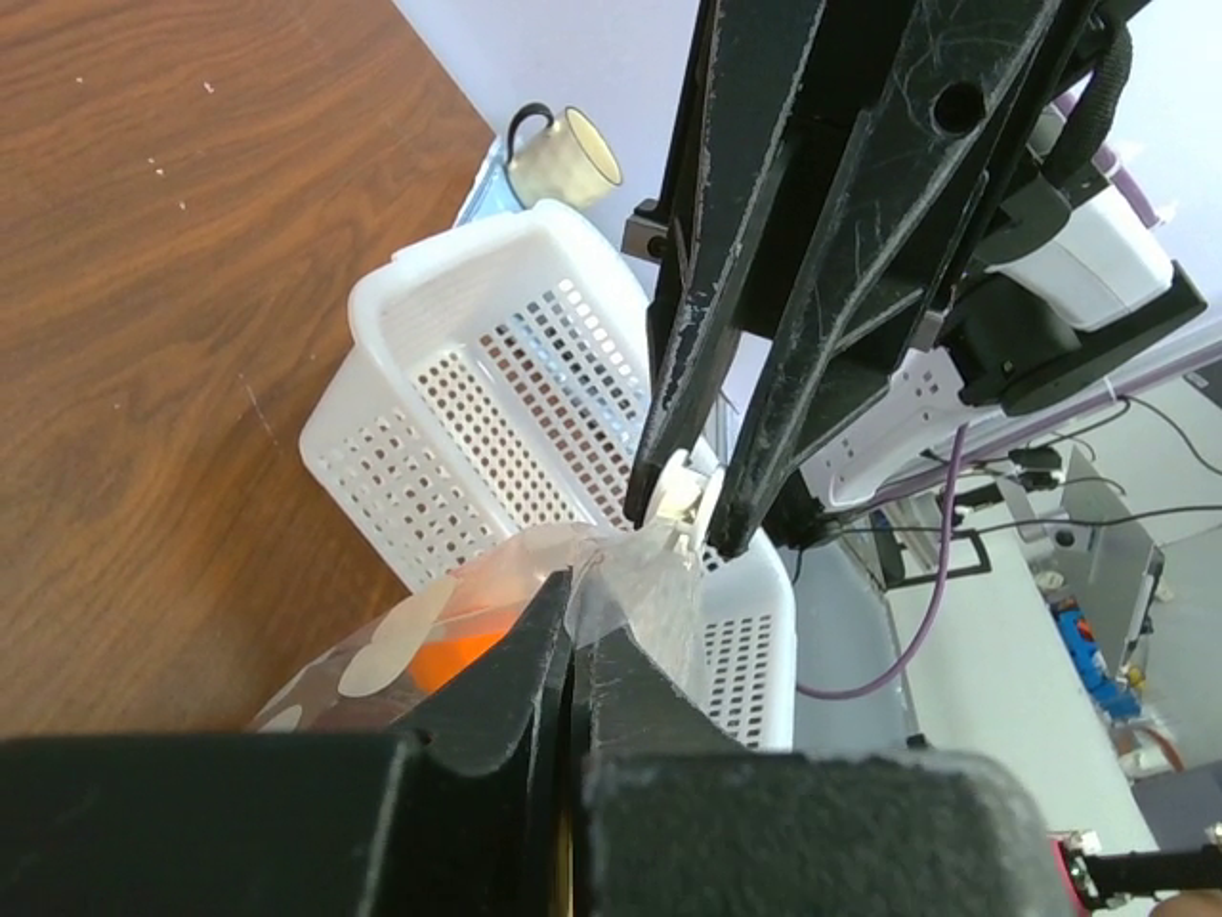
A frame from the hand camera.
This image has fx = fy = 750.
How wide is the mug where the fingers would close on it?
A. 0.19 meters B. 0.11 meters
B.

